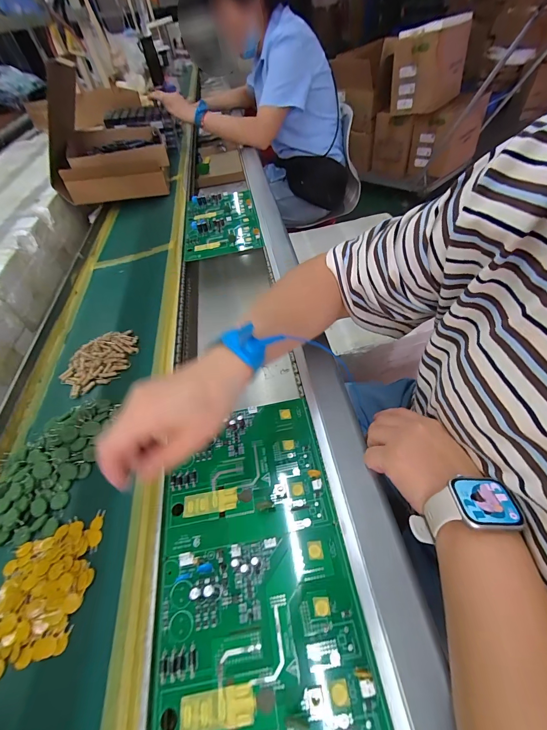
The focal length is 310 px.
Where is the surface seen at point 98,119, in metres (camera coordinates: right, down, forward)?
(-0.687, -0.960, 1.217)

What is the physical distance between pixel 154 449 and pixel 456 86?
2.754 m

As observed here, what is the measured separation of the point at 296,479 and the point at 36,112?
1.509 meters

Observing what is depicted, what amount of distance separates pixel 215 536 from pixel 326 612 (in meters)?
0.111

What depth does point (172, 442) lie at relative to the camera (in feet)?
0.757

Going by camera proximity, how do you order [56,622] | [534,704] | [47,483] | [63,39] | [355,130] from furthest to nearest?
[355,130] > [63,39] > [47,483] > [56,622] > [534,704]

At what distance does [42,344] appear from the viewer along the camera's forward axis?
470 mm

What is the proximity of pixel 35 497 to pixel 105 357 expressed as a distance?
7.14 inches

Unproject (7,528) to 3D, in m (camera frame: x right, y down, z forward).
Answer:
(-0.258, 0.159, 0.302)

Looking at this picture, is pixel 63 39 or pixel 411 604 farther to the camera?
pixel 63 39

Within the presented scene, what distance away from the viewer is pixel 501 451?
0.222 metres

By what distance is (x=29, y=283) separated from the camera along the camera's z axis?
1.899 ft

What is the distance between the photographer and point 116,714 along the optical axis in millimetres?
212

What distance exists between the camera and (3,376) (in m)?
0.459

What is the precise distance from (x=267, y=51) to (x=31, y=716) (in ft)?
4.533

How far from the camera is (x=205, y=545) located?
28.4 cm

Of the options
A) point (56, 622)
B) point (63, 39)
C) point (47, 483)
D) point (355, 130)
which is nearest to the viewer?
point (56, 622)

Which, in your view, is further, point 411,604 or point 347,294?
point 347,294

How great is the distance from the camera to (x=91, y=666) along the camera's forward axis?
237mm

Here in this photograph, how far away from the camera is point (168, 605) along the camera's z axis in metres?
0.259

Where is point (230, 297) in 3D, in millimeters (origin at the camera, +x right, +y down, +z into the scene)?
(-102, -160, 734)

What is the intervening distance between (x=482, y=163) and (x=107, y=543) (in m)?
0.455

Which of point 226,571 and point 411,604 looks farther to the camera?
point 226,571
